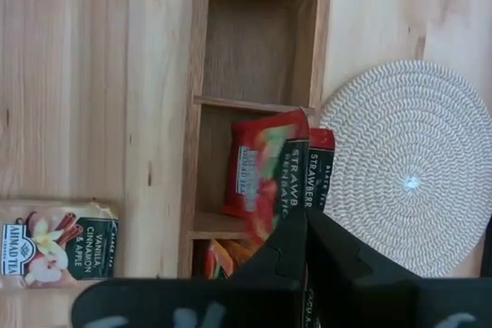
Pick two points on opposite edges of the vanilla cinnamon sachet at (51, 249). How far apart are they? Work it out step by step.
Physical span ≈ 5.7 cm
Endpoints: (51, 201), (51, 287)
Apparent span = 287 − 201 = 86 px
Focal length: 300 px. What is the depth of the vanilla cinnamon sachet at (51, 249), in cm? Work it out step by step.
Distance = focal length × physical span / apparent span = 300 × 5.7 / 86 = 19.9 cm
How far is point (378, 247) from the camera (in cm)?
25.1
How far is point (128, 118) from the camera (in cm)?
19.9
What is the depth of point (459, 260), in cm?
27.3
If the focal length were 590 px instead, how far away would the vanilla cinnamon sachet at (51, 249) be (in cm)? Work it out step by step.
Distance = focal length × physical span / apparent span = 590 × 5.7 / 86 = 39.1 cm
